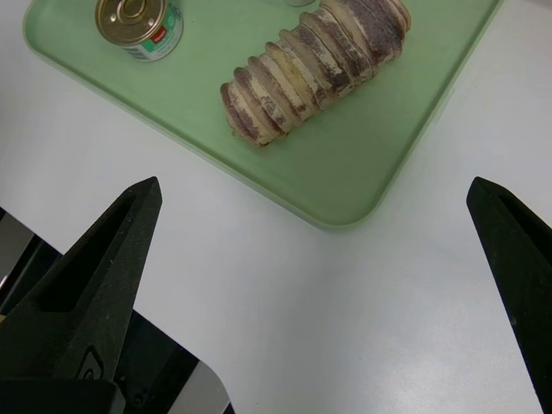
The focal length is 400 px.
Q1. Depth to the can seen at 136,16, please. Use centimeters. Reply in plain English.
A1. The scene depth at the can seen at 136,16 is 32.9 cm.

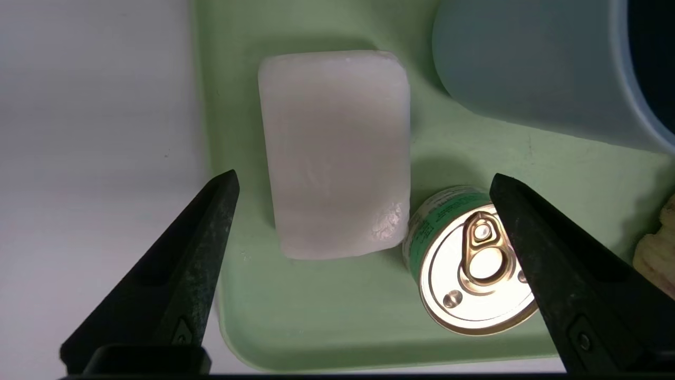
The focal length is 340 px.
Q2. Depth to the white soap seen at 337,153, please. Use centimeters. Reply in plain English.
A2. The scene depth at the white soap seen at 337,153 is 13.7 cm.

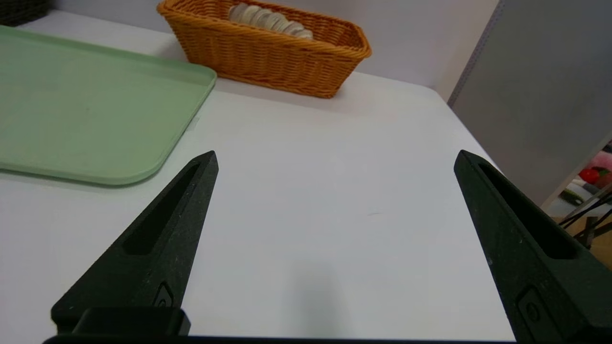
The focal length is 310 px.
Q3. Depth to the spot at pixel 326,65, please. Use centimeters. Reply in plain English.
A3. The scene depth at the spot at pixel 326,65 is 42.9 cm.

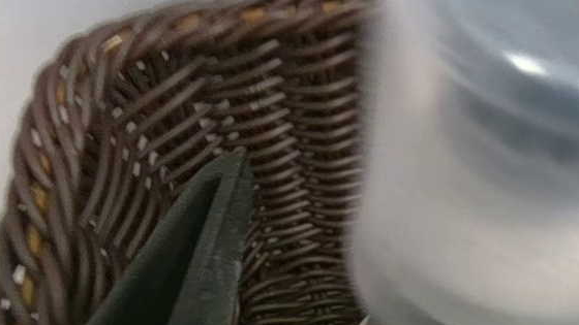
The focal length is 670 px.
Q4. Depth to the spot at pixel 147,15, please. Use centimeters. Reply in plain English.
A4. The scene depth at the spot at pixel 147,15 is 18.3 cm.

